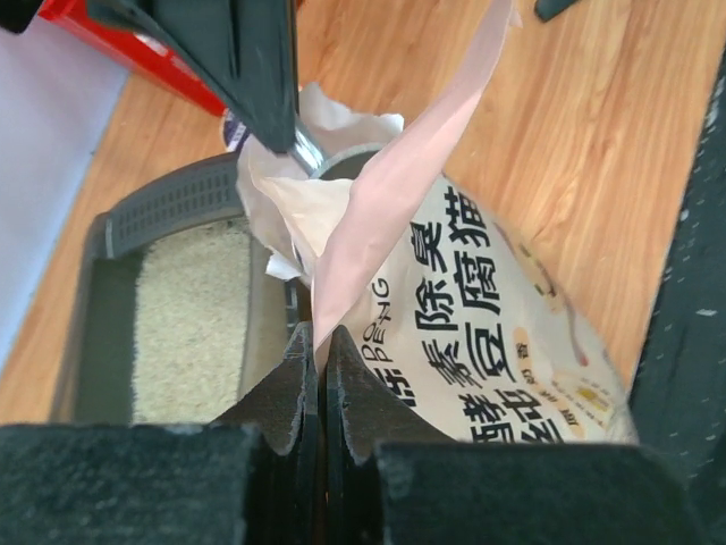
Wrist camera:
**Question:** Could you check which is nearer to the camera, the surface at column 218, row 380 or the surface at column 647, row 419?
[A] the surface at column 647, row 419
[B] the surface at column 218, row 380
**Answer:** A

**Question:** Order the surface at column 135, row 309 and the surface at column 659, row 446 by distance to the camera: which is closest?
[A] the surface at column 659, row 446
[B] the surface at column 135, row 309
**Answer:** A

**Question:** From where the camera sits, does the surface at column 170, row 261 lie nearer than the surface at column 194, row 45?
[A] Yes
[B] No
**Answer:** B

